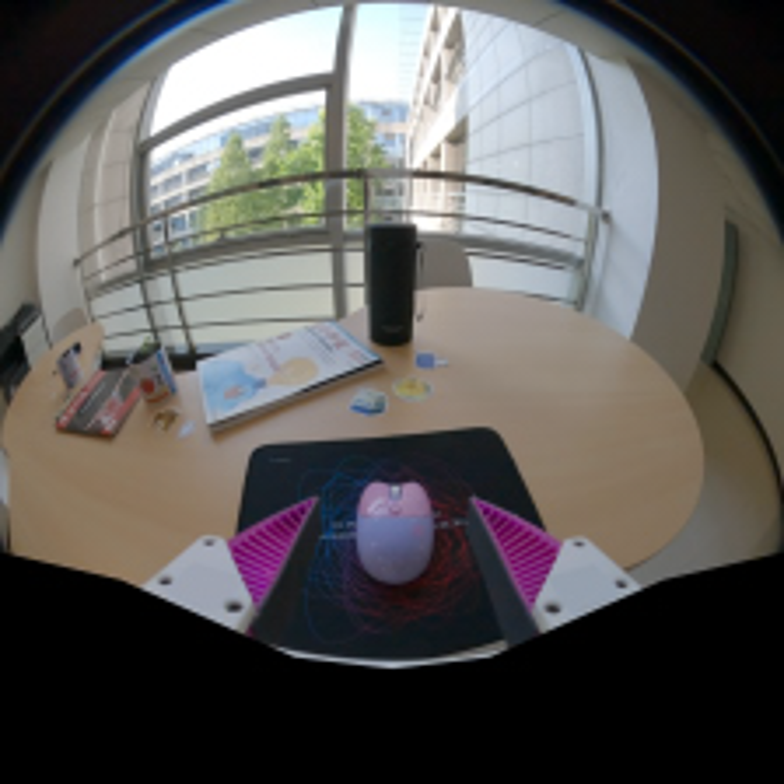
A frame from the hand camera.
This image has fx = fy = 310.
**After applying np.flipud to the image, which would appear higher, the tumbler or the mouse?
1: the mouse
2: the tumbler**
1

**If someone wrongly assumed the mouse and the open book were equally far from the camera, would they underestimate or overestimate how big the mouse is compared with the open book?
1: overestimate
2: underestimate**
1

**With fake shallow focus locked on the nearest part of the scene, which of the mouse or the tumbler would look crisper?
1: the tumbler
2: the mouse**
2

